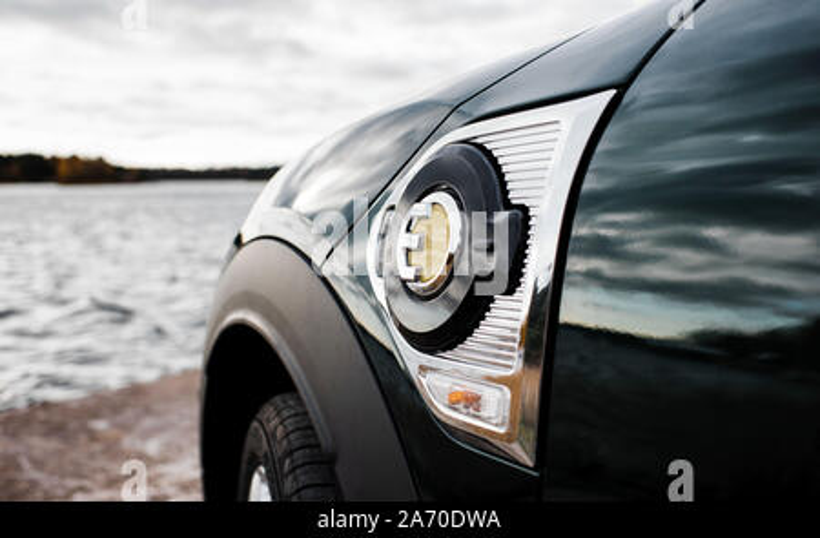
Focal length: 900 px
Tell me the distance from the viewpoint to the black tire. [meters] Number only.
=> 0.958
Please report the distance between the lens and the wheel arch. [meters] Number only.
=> 0.910
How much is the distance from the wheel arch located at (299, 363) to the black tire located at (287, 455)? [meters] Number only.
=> 0.115
